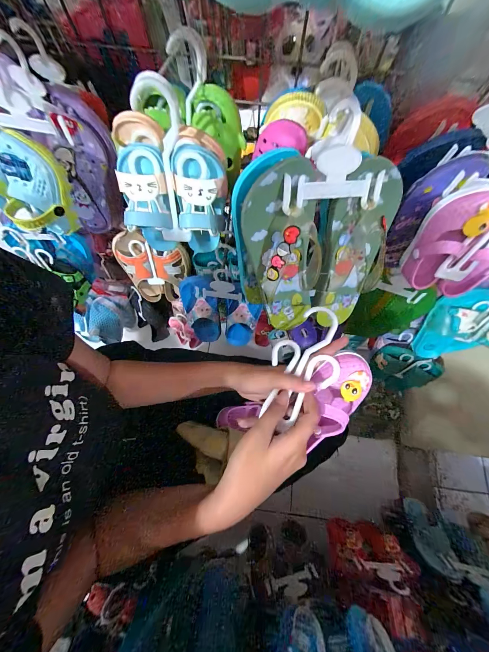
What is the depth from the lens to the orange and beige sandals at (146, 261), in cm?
60.7
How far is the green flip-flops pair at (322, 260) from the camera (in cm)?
30.0
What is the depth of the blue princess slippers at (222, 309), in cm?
57.2
